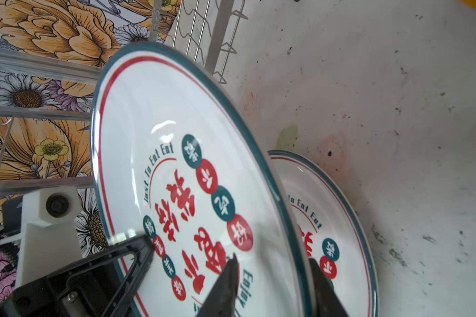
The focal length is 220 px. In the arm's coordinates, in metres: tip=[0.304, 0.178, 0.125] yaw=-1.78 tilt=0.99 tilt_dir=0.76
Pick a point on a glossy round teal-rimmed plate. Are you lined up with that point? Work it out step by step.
Glossy round teal-rimmed plate: at (186, 183)
Going straight down, the gripper lands at: (383, 219)
Error right in the image ≈ -0.057 m
Error up in the image ≈ 0.032 m
Image right, in the arm's axes = (cos(yaw), sin(yaw)) = (cos(-1.78), sin(-1.78)) = (-0.208, -0.978)
Image up, in the arm's axes = (-sin(yaw), cos(yaw)) = (0.978, -0.208)
Move = error right × image right + error up × image up = -0.057 × (-0.208, -0.978) + 0.032 × (0.978, -0.208) = (0.043, 0.049) m
Goal = tip + move = (0.304, 0.178) + (0.043, 0.049) = (0.347, 0.227) m
Length of the move = √(0.043² + 0.049²) = 0.065 m
Lined up (within 0.02 m)? 0.065 ≥ 0.02, so no
